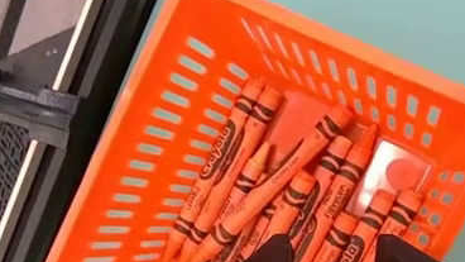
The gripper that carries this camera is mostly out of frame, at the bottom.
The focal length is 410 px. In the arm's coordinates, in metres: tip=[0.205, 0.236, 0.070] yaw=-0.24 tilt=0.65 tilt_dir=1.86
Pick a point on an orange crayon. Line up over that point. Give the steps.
Orange crayon: pixel (408, 200)
Spot straight below the gripper: (365, 257)
Offset right in the picture ≈ 0.017 m
Offset up in the picture ≈ 0.021 m
Picture right, in the arm's axes = (cos(yaw), sin(yaw)) = (cos(-0.24), sin(-0.24)) = (0.971, -0.238)
Picture up, in the arm's axes = (-sin(yaw), cos(yaw)) = (0.238, 0.971)
Move = offset right × picture right + offset up × picture up = 0.017 × (0.971, -0.238) + 0.021 × (0.238, 0.971) = (0.022, 0.016) m
Goal = tip + move = (0.205, 0.236) + (0.022, 0.016) = (0.227, 0.252) m
Length of the move = √(0.022² + 0.016²) = 0.027 m
Lined up already (within 0.02 m)? 0.027 ≥ 0.02, so no
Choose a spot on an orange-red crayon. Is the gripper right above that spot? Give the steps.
Orange-red crayon: pixel (225, 230)
Spot straight below the gripper: (365, 257)
Offset right in the picture ≈ -0.053 m
Offset up in the picture ≈ 0.012 m
Picture right, in the arm's axes = (cos(yaw), sin(yaw)) = (cos(-0.24), sin(-0.24)) = (0.971, -0.238)
Picture up, in the arm's axes = (-sin(yaw), cos(yaw)) = (0.238, 0.971)
Move = offset right × picture right + offset up × picture up = -0.053 × (0.971, -0.238) + 0.012 × (0.238, 0.971) = (-0.049, 0.024) m
Goal = tip + move = (0.205, 0.236) + (-0.049, 0.024) = (0.156, 0.260) m
Length of the move = √((-0.049)² + 0.024²) = 0.055 m
Lined up (within 0.02 m)? 0.055 ≥ 0.02, so no
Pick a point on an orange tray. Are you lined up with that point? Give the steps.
Orange tray: pixel (225, 38)
Spot straight below the gripper: (365, 257)
Offset right in the picture ≈ -0.041 m
Offset up in the picture ≈ 0.078 m
Picture right, in the arm's axes = (cos(yaw), sin(yaw)) = (cos(-0.24), sin(-0.24)) = (0.971, -0.238)
Picture up, in the arm's axes = (-sin(yaw), cos(yaw)) = (0.238, 0.971)
Move = offset right × picture right + offset up × picture up = -0.041 × (0.971, -0.238) + 0.078 × (0.238, 0.971) = (-0.021, 0.085) m
Goal = tip + move = (0.205, 0.236) + (-0.021, 0.085) = (0.184, 0.321) m
Length of the move = √((-0.021)² + 0.085²) = 0.088 m
Lined up (within 0.02 m)? 0.088 ≥ 0.02, so no
